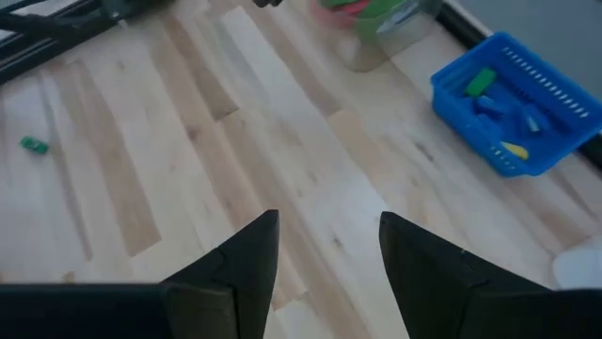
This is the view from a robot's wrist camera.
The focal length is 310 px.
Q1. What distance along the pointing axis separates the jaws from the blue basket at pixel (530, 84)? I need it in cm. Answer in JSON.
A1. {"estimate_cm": 28.2}

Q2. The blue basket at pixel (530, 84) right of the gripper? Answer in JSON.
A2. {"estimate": true}

